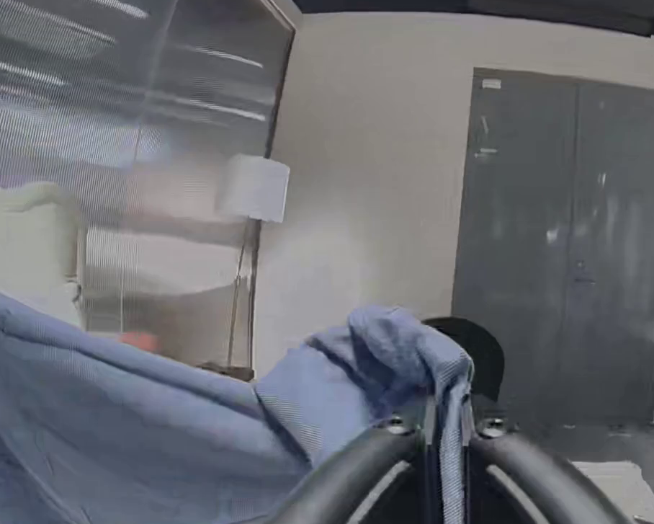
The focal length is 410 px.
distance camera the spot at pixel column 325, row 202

2.68m

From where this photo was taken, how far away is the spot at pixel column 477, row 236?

2.37m

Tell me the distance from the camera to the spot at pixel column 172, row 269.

2.14m

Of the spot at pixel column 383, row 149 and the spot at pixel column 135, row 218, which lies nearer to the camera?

the spot at pixel column 135, row 218

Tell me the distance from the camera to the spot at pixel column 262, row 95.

2.68m

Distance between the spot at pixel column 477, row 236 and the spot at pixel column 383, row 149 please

0.82m

